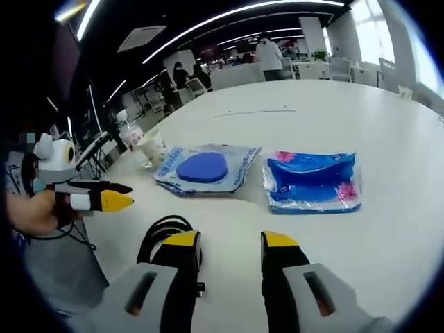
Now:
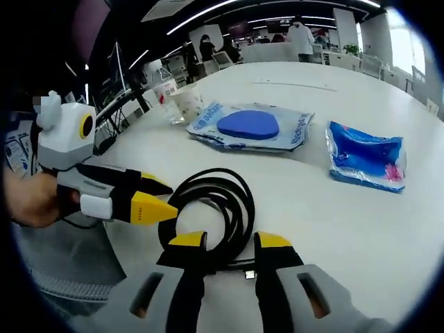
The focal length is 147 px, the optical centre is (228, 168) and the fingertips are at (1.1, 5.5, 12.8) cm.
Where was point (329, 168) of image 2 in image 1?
[267, 204]
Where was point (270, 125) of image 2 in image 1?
[219, 167]
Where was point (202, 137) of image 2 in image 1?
[165, 183]
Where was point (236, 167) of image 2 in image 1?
[189, 212]
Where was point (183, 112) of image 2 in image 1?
[149, 159]
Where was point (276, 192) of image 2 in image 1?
[219, 231]
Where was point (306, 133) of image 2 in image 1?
[244, 175]
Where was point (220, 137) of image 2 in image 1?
[179, 184]
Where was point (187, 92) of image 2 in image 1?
[151, 141]
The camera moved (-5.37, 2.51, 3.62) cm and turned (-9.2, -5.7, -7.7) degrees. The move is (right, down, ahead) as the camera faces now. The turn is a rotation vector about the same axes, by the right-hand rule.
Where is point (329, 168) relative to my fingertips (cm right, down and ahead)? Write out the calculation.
In image 1: (267, 204)
Lens distortion: too large to triangulate
Estimated depth ≈ 14.8 cm
Right of the camera ≈ 12.3 cm
Down from the camera ≈ -0.1 cm
Offset = (right, down, depth) − fingertips = (12.3, -0.1, 14.8) − (1.1, 5.5, 12.8) = (11.2, -5.6, 2.0) cm
Between the fingers? no
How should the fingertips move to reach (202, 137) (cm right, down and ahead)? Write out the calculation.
In image 1: (165, 183)
Lens distortion: too large to triangulate
Estimated depth ≈ 24.6 cm
Right of the camera ≈ -4.4 cm
Down from the camera ≈ -5.5 cm
Offset = (right, down, depth) − fingertips = (-4.4, -5.5, 24.6) − (1.1, 5.5, 12.8) = (-5.5, -11.0, 11.8) cm
Between the fingers? no
